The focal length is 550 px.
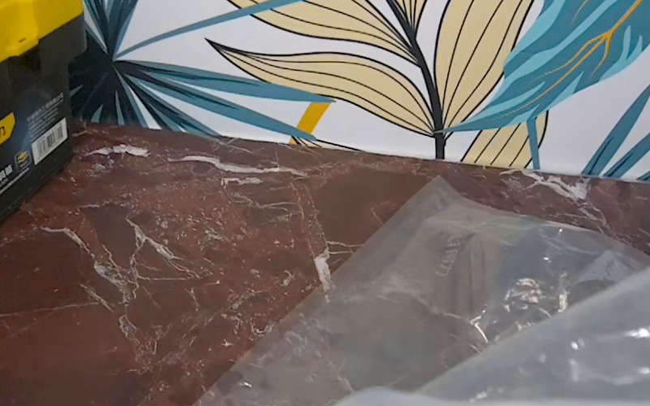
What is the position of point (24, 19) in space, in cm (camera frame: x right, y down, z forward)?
(-19.9, -11.4, 34.0)

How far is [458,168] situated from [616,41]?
18.1 centimetres

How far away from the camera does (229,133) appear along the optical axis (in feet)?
1.877

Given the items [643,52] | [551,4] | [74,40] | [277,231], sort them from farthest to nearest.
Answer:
[643,52]
[551,4]
[277,231]
[74,40]

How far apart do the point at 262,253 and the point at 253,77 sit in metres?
0.186

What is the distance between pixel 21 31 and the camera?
339 millimetres

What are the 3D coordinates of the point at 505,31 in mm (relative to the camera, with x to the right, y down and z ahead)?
(165, -151, 549)

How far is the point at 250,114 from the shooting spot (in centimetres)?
56.2

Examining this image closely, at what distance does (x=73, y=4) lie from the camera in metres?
0.377

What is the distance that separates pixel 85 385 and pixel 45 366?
29 millimetres

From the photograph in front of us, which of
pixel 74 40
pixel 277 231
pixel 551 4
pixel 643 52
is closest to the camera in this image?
pixel 74 40

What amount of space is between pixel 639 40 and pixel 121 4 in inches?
19.30

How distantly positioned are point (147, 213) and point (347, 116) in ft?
0.778

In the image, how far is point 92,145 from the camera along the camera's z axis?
0.487m

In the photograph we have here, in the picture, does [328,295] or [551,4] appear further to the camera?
[551,4]

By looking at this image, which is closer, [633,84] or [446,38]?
[446,38]

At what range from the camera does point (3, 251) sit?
37.8cm

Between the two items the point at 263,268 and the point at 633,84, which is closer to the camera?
the point at 263,268

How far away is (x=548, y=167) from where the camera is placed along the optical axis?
65.2cm

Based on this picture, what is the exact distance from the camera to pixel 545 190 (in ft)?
1.924

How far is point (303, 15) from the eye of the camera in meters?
0.511

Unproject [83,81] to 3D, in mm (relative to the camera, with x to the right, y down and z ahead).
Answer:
(-240, -112, 515)

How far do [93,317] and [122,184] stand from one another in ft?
0.452
